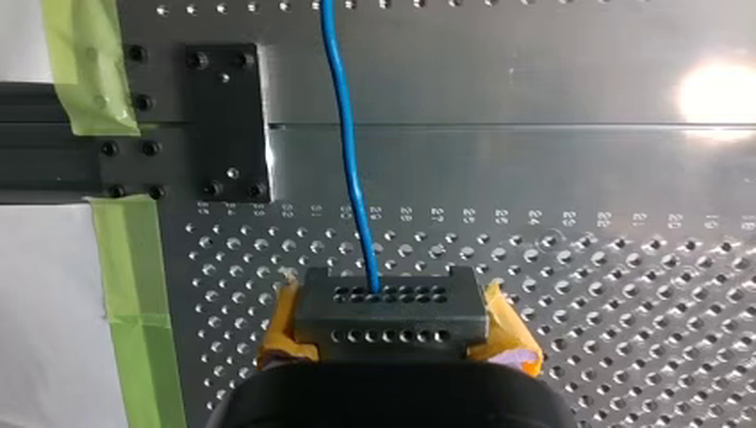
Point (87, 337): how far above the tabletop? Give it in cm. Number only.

0.0

